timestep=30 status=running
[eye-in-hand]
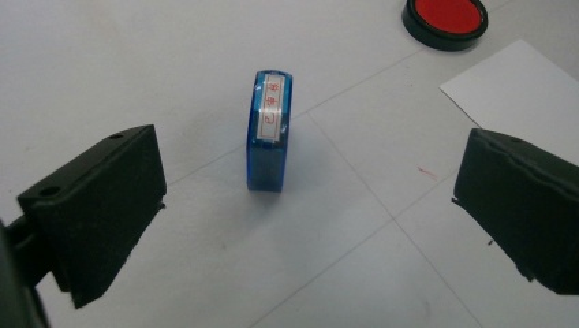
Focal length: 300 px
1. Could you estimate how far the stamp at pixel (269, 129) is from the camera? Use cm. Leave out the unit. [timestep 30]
13.6
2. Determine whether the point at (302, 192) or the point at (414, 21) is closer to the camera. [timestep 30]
point at (302, 192)
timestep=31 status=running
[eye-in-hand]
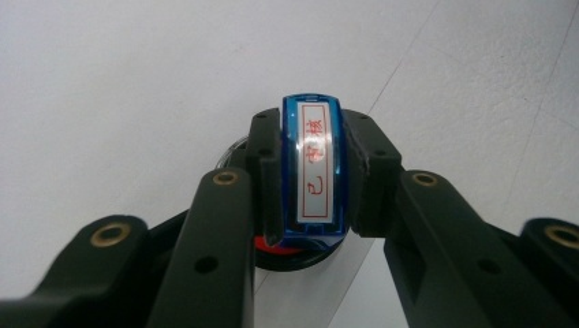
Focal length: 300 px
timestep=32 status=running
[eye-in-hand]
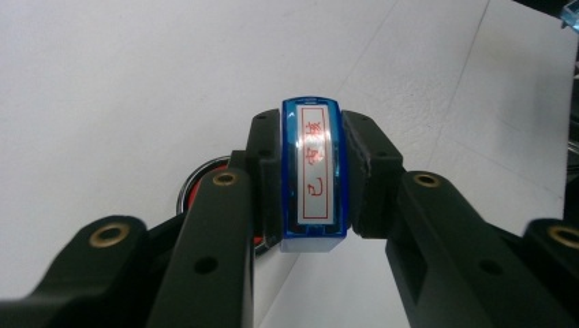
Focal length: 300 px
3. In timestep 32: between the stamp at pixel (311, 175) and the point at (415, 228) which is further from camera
stamp at pixel (311, 175)
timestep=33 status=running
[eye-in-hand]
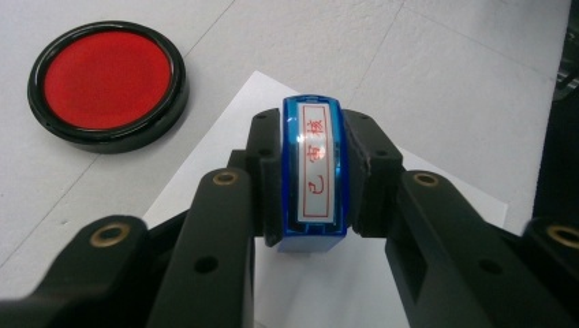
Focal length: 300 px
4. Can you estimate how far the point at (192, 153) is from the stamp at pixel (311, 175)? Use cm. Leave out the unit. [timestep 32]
13.3
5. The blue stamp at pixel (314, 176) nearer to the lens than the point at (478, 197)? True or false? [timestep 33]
true
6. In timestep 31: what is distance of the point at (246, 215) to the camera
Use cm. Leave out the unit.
6.7
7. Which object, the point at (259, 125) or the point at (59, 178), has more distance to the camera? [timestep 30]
point at (259, 125)
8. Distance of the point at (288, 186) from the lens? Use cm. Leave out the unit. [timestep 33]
10.0
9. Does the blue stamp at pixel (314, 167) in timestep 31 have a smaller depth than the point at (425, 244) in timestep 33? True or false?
false
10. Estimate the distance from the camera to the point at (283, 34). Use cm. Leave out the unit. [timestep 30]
24.1
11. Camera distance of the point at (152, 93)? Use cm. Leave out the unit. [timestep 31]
16.4
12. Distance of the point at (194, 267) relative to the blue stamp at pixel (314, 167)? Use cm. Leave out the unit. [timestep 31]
5.7
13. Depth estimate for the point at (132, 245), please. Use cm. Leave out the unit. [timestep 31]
5.9
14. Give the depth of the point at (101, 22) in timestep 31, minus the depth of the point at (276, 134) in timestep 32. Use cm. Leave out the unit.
7.9
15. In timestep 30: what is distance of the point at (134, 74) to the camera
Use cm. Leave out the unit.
21.4
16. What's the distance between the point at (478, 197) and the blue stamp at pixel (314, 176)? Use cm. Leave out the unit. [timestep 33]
10.3
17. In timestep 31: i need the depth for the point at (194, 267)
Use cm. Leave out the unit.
5.4
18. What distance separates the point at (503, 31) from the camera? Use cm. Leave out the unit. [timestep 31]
21.2
